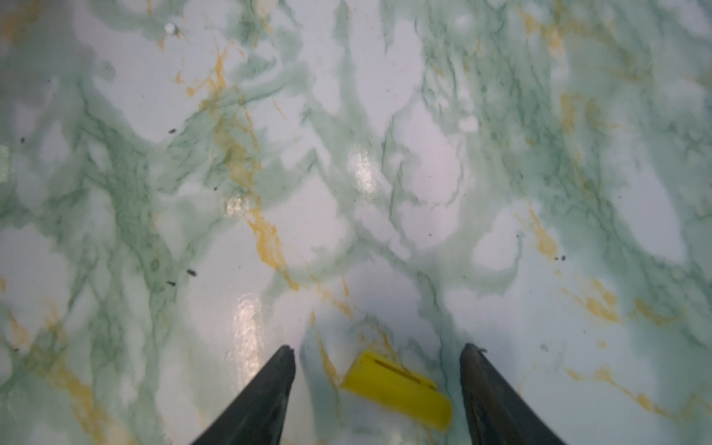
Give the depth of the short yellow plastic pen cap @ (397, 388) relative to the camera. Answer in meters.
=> approx. 0.095 meters
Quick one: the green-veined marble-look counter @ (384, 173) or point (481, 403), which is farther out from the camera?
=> the green-veined marble-look counter @ (384, 173)
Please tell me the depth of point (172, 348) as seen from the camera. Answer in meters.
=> approx. 0.105 meters
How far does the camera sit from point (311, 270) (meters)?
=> approx. 0.107 meters
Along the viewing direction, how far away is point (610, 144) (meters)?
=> approx. 0.110 meters
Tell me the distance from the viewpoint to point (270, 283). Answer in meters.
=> approx. 0.107 meters
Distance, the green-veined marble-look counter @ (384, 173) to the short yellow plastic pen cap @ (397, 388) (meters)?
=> approx. 0.081 meters
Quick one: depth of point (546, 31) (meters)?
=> approx. 0.115 meters
